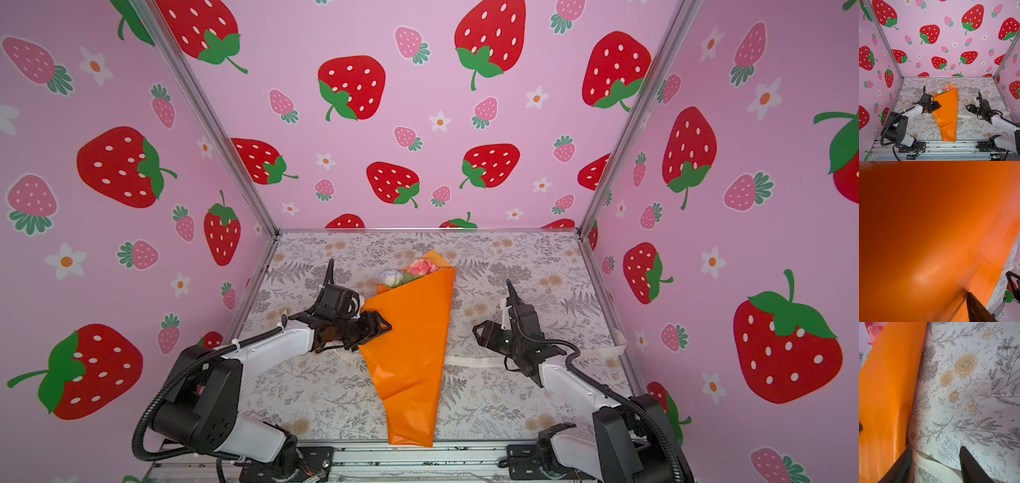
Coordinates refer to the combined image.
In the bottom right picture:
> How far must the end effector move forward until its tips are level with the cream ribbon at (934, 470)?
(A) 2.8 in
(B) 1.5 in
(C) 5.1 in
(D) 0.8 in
(B) 1.5 in
